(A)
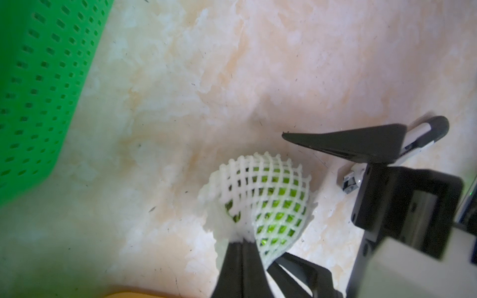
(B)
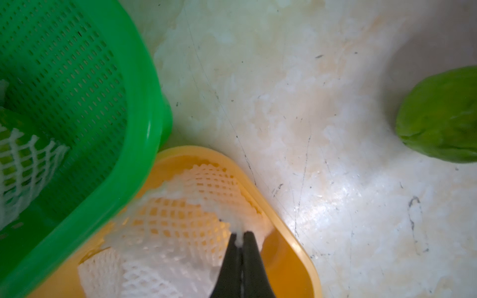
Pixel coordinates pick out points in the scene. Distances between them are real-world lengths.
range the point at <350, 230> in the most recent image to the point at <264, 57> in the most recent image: 0.19 metres
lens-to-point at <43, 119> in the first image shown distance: 0.10 metres
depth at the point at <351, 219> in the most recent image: 0.17 metres
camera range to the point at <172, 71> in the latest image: 0.17 metres
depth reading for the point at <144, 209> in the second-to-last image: 0.16 metres
